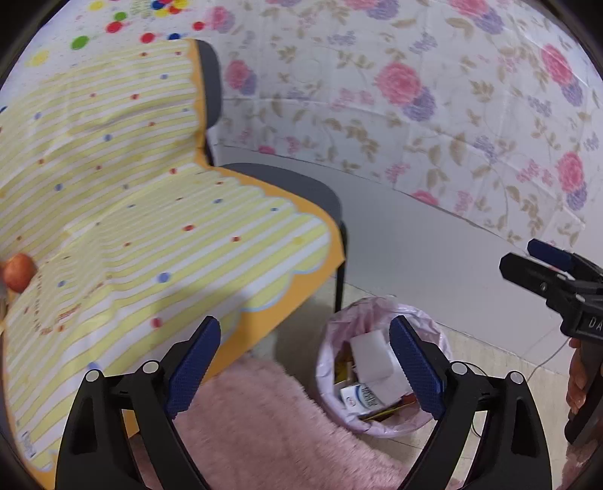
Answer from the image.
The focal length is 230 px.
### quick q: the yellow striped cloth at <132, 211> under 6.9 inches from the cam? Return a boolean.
false

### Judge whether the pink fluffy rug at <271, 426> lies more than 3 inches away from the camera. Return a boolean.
true

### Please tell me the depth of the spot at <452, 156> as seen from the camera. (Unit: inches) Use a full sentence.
The picture puts the spot at <452, 156> at a depth of 16.6 inches.

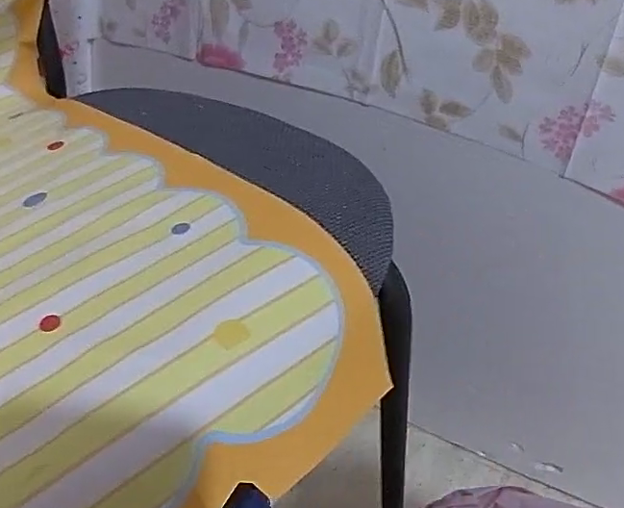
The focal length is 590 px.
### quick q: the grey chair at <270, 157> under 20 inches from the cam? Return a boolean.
true

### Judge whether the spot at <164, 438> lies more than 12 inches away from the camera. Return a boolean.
false

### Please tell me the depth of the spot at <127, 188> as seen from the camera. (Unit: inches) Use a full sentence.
The picture puts the spot at <127, 188> at a depth of 12.1 inches.

